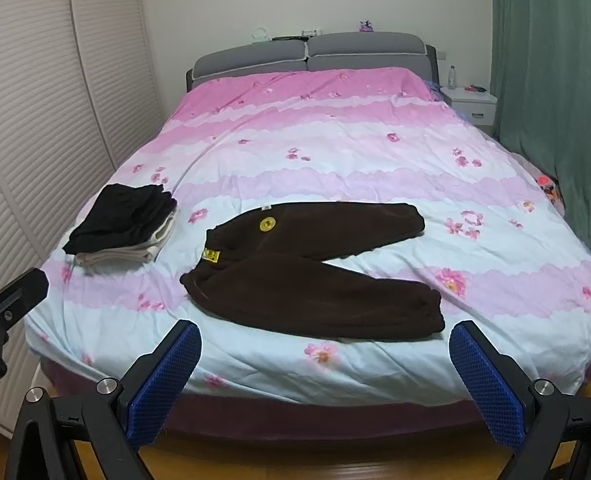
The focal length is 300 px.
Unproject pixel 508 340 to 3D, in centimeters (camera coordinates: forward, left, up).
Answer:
(44.7, -39.7, -19.6)

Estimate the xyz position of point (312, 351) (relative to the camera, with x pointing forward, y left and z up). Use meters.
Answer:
(0.497, -0.027, -0.192)

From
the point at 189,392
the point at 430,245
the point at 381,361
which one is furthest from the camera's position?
the point at 430,245

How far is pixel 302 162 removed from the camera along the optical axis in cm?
96.8

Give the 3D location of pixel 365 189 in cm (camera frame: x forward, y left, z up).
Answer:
(85.8, -20.3, 14.7)

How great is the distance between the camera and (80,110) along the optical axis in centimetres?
144.0

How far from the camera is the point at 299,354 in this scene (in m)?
0.50

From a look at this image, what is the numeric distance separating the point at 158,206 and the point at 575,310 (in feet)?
3.67

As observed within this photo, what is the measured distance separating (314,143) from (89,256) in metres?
0.86

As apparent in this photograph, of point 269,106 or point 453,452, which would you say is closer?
point 453,452

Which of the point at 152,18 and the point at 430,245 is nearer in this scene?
the point at 430,245

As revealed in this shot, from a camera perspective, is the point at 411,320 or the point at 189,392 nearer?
the point at 411,320

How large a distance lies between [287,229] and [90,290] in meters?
0.59

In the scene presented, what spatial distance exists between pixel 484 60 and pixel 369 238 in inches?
92.30

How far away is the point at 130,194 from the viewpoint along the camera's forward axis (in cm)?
85.5

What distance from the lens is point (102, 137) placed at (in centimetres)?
169.5

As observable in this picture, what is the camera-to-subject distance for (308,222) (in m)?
0.74

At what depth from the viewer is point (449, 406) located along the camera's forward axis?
0.51m

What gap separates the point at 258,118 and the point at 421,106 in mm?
782

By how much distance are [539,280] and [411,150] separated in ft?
2.01

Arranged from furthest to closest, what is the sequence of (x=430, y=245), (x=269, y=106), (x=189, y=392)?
(x=269, y=106)
(x=430, y=245)
(x=189, y=392)

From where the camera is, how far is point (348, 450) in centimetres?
79.4

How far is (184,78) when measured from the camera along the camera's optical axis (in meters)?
2.28
